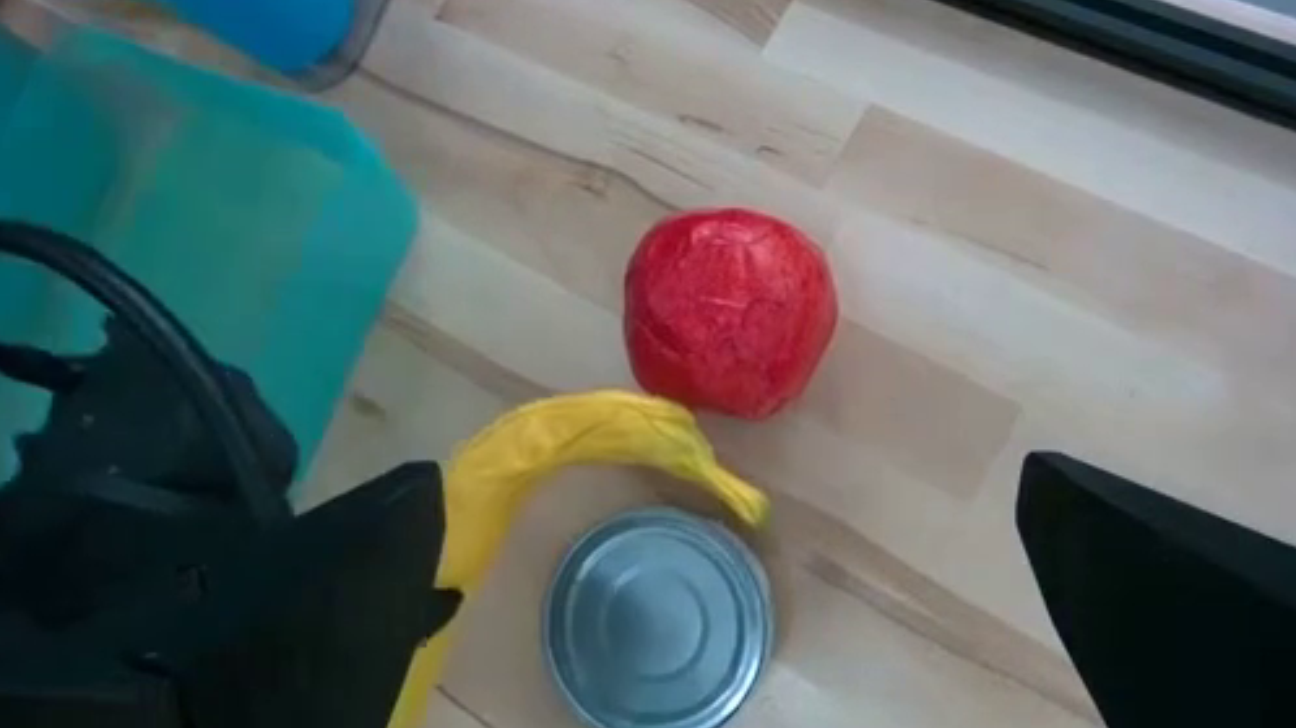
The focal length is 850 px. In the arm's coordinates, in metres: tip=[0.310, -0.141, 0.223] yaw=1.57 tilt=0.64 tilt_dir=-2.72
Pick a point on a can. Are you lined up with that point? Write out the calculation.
Can: pixel (657, 604)
Spot straight below the gripper: (873, 541)
Error right in the picture ≈ -0.076 m
Error up in the picture ≈ -0.023 m
Picture right, in the arm's axes = (cos(yaw), sin(yaw)) = (cos(1.57), sin(1.57)) = (0.001, 1.000)
Picture up, in the arm's axes = (-sin(yaw), cos(yaw)) = (-1.000, 0.001)
Move = error right × picture right + error up × picture up = -0.076 × (0.001, 1.000) + (-0.023) × (-1.000, 0.001) = (0.023, -0.076) m
Target = tip + move = (0.310, -0.141) + (0.023, -0.076) = (0.333, -0.217) m
Length of the move = √(0.023² + (-0.076)²) = 0.079 m
Lined up (within 0.02 m)? 0.079 ≥ 0.02, so no
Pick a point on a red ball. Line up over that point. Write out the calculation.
Red ball: pixel (732, 300)
Spot straight below the gripper: (873, 541)
Error right in the picture ≈ -0.036 m
Error up in the picture ≈ 0.077 m
Picture right, in the arm's axes = (cos(yaw), sin(yaw)) = (cos(1.57), sin(1.57)) = (0.001, 1.000)
Picture up, in the arm's axes = (-sin(yaw), cos(yaw)) = (-1.000, 0.001)
Move = error right × picture right + error up × picture up = -0.036 × (0.001, 1.000) + 0.077 × (-1.000, 0.001) = (-0.077, -0.036) m
Target = tip + move = (0.310, -0.141) + (-0.077, -0.036) = (0.233, -0.177) m
Length of the move = √((-0.077)² + (-0.036)²) = 0.085 m
Lined up before moving (within 0.02 m)? 0.085 ≥ 0.02, so no
